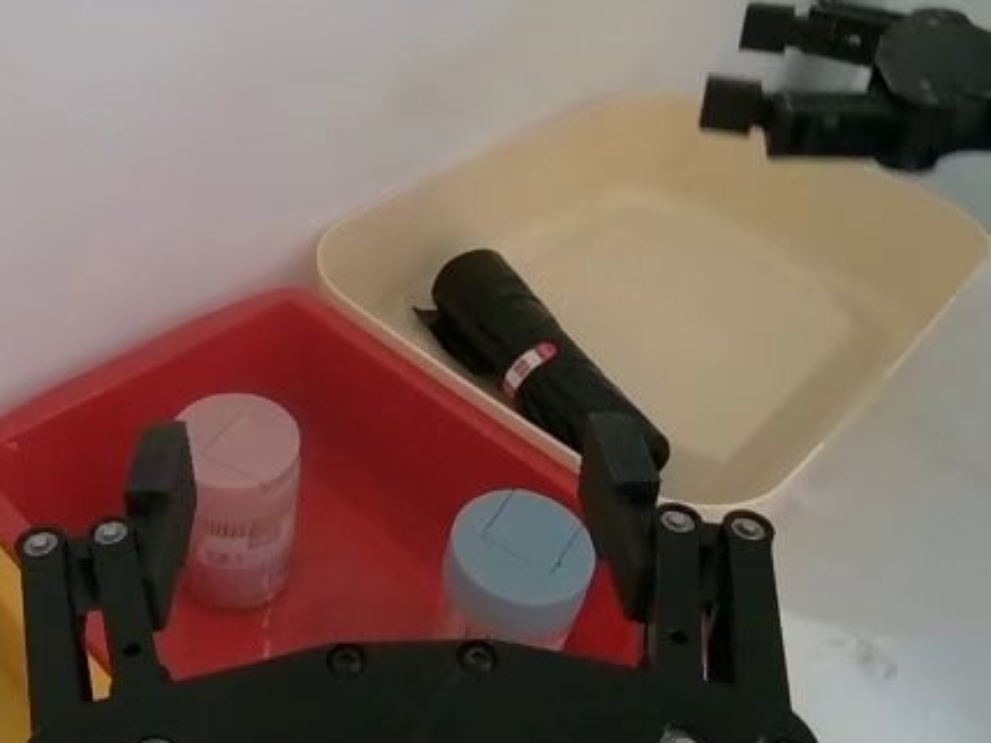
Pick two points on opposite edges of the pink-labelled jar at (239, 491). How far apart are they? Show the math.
Physical size: about 8.9 cm
Edges: (239, 394), (239, 607)
Size in the image = 607 - 394 = 213 px
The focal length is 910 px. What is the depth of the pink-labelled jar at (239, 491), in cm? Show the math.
Depth = focal length * physical size / size in the image = 910 * 8.9 / 213 = 38.0 cm
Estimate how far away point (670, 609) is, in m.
0.137
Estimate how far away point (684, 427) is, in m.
0.512
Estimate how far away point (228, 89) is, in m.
0.381
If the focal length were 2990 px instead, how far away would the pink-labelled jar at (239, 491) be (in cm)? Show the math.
Depth = focal length * physical size / size in the image = 2990 * 8.9 / 213 = 124.9 cm
